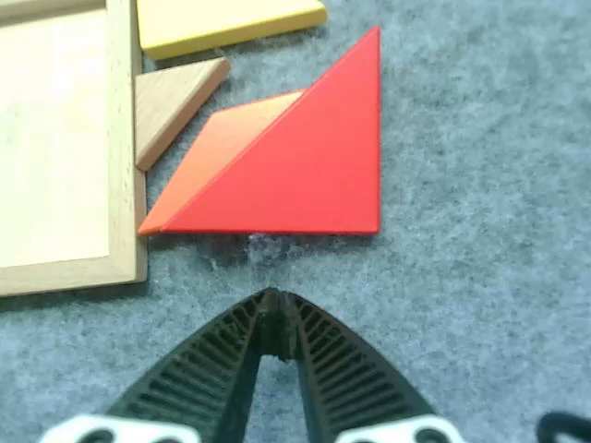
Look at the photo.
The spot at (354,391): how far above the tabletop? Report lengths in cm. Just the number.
4.3
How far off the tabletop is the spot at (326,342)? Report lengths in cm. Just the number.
2.9
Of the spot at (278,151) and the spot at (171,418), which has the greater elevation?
spot at (171,418)
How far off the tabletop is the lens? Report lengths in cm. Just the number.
13.5
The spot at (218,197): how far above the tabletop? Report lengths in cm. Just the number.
1.8
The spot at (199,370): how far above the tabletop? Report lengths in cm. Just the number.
4.5
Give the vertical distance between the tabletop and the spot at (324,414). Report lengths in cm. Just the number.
5.0
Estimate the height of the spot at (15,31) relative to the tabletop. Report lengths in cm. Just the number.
0.0
